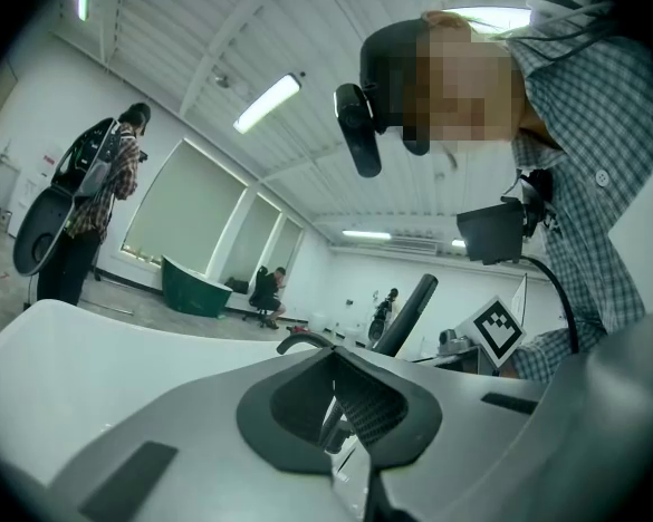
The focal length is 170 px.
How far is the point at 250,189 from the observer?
335.6 centimetres

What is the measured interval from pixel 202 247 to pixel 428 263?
5152mm

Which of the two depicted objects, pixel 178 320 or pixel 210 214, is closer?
pixel 178 320

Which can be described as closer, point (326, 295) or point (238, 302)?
point (238, 302)

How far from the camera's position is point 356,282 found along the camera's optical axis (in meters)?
4.815

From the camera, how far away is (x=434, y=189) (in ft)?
7.452

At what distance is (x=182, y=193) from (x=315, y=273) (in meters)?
3.862

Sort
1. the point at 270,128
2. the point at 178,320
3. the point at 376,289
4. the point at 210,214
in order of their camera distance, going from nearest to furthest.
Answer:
the point at 178,320, the point at 270,128, the point at 210,214, the point at 376,289

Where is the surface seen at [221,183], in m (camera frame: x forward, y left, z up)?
(2.911, 2.115, 1.573)

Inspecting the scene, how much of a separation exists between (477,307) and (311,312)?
14.499 ft

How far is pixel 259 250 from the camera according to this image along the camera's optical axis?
379.5cm

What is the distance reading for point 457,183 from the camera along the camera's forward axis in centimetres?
197.4

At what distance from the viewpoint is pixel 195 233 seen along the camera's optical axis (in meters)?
2.719

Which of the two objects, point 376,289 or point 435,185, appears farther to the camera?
point 376,289

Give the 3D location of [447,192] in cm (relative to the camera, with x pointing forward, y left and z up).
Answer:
(221.8, -189.5, 108.7)

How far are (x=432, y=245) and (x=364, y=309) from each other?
2.376 metres

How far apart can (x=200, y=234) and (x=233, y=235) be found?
677mm

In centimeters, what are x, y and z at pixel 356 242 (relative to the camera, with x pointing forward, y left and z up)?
(504.8, -91.6, 56.2)

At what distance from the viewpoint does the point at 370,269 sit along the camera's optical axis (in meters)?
4.738

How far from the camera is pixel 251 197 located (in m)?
3.416

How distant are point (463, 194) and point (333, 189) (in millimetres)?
2314

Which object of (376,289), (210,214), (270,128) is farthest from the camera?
(376,289)

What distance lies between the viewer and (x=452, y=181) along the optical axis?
197.8 cm
